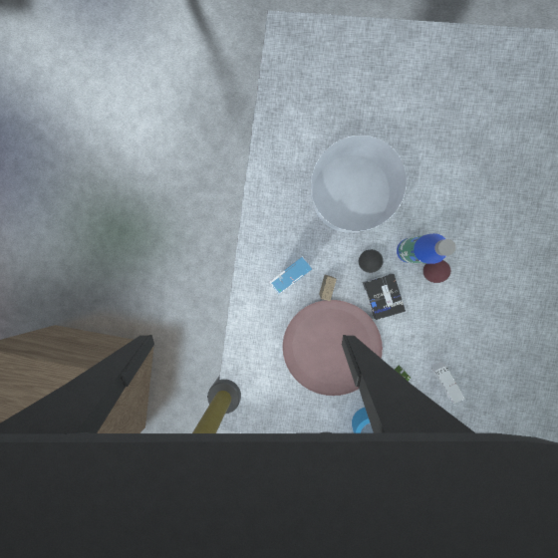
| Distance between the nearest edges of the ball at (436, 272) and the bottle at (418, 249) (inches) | 0.5 inches |
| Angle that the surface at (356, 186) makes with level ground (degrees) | 0 degrees |
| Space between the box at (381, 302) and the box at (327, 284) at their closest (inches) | 3.0 inches |
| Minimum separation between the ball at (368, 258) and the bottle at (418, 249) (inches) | 1.7 inches |
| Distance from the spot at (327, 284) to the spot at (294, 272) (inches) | 6.5 inches |
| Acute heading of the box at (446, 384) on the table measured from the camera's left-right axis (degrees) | 60 degrees |
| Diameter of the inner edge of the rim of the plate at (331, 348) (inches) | 9.8 inches |
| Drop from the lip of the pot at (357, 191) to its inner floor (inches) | 3.3 inches |
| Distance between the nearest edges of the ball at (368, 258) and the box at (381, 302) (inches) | 0.8 inches |
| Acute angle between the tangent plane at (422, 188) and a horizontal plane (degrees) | 0 degrees |
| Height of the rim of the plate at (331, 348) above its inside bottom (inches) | 0.5 inches |
